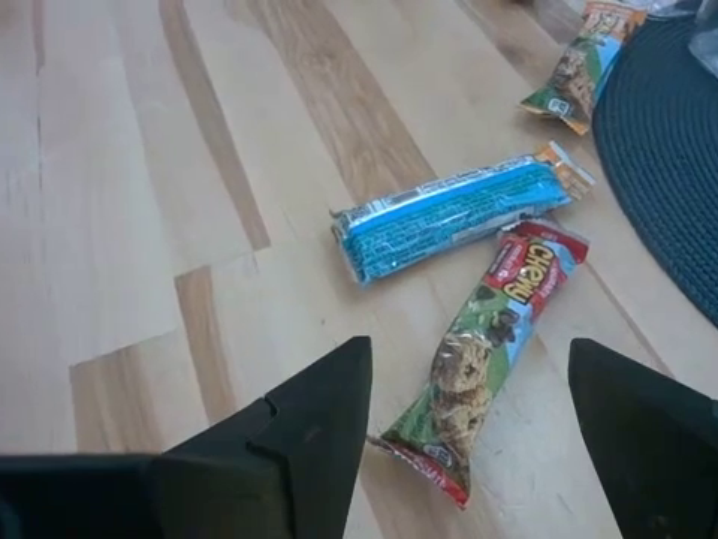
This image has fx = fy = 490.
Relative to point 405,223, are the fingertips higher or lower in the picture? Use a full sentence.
In the picture, the fingertips appear lower than point 405,223.
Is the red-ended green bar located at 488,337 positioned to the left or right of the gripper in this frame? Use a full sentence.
The lateral correction needed for the red-ended green bar located at 488,337 is to the right.
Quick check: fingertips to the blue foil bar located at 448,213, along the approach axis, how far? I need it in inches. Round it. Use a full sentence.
Ignoring sideways offset, the blue foil bar located at 448,213 is ahead of the fingertips along the approach axis by 5in.
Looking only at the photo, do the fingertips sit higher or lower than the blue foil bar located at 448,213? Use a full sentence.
In the photo, the fingertips appear lower than the blue foil bar located at 448,213.
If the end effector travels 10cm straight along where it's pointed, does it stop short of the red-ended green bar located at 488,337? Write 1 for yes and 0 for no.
0
